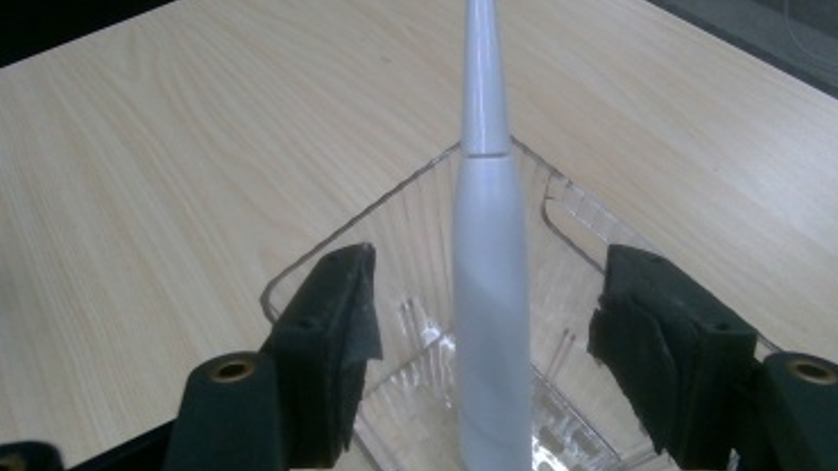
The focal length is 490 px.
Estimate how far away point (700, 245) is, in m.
0.270
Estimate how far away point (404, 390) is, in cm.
22.8
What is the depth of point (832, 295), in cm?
25.2
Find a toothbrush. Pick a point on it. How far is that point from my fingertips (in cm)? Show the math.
Where the fingertips would meet: pixel (482, 275), depth ≈ 11.2 cm
Toothbrush: pixel (492, 302), depth ≈ 14.7 cm
Ahead = object depth - fingertip depth = 14.7 - 11.2 = 3.5 cm
Right of the fingertips ≈ 0.6 cm
Down from the fingertips ≈ 1.0 cm
Distance = √(ahead² + right² + down²) = √(3.5² + 0.6² + 1.0²) = 3.7 cm
